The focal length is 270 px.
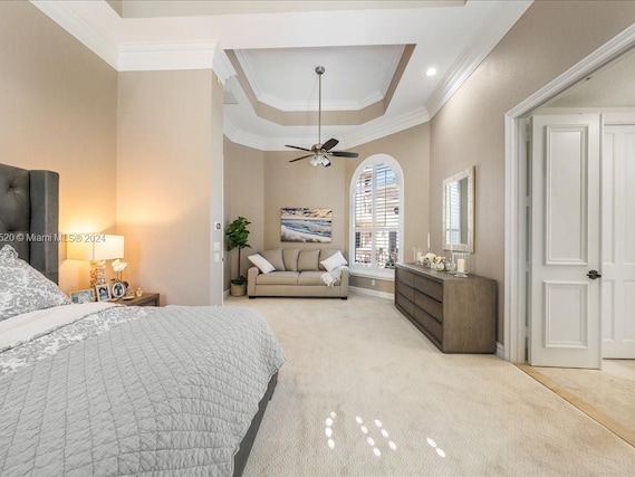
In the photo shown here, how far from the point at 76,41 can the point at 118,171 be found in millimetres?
1164

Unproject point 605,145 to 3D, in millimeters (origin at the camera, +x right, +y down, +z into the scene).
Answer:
(2837, -914, 2606)

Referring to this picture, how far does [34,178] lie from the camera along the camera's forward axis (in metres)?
2.04

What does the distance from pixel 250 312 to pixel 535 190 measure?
105 inches

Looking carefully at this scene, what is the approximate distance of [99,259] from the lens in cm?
234

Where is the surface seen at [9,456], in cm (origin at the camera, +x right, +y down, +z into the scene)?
(-68, 48, 59)

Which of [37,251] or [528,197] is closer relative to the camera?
[37,251]

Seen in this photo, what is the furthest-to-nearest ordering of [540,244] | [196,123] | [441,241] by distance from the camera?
[441,241] → [196,123] → [540,244]

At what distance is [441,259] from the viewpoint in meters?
3.47

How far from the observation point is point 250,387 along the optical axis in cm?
131

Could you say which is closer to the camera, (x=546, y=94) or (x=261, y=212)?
(x=546, y=94)

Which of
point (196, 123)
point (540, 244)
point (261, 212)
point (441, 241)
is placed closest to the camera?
point (540, 244)

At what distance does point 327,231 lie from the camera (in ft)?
19.6

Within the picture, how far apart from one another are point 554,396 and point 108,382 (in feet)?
9.15

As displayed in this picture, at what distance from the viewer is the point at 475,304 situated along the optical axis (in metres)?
2.71

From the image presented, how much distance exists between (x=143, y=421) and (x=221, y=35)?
338cm

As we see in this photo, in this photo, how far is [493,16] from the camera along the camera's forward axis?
2.54m

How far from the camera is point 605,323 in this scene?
103 inches

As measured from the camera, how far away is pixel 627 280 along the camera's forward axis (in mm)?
2573

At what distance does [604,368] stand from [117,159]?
17.0ft

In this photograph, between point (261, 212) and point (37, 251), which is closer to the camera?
point (37, 251)

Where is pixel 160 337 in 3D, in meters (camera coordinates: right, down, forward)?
(-0.74, 0.47, 1.27)

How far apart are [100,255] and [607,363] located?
4715mm
